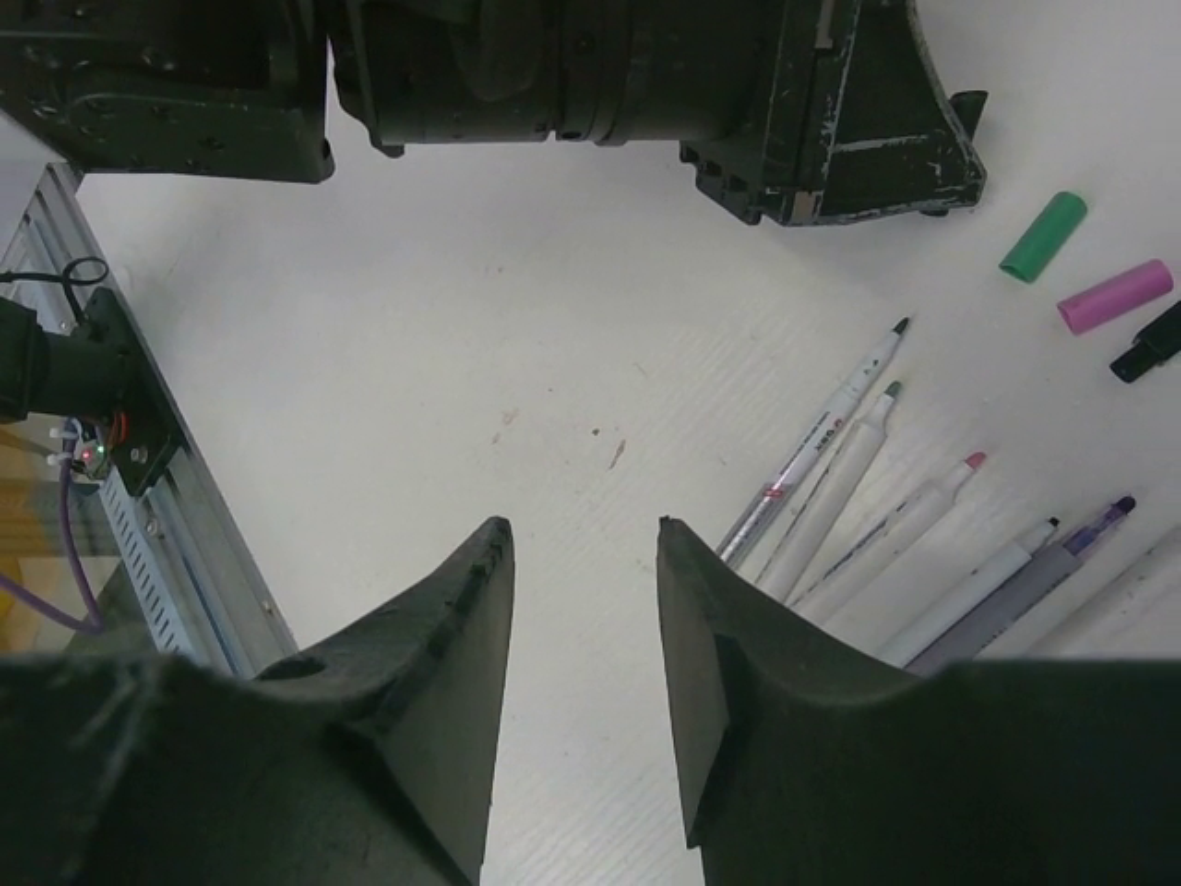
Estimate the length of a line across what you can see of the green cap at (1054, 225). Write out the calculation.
Real size ≈ 3.3 cm
Endpoints: (1015, 275), (1078, 196)
Apparent size = √((1078 − 1015)² + (275 − 196)²) = 101 px
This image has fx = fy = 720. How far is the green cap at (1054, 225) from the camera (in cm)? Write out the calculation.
Depth = focal length × real size ÷ apparent size = 720 × 3.3 ÷ 101 = 23.5 cm
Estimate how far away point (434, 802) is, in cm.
7.2
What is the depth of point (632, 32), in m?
0.179
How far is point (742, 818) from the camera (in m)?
0.069
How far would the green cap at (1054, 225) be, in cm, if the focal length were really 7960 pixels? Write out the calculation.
Depth = focal length × real size ÷ apparent size = 7960 × 3.3 ÷ 101 = 260.1 cm
